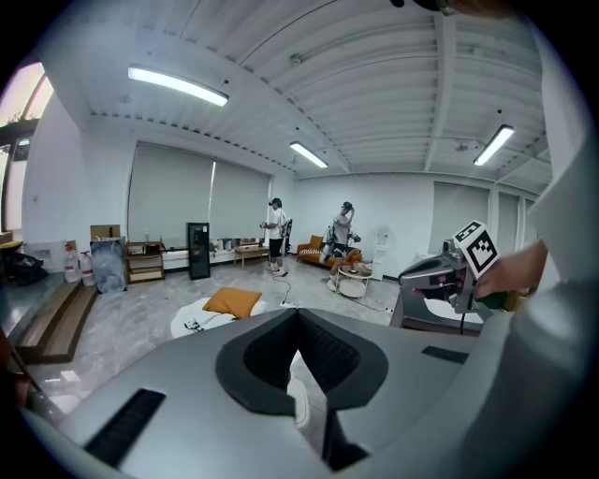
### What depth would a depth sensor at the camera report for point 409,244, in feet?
That's 9.4 ft.

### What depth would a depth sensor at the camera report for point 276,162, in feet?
That's 12.8 ft.

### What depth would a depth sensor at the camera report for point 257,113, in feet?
That's 5.9 ft.

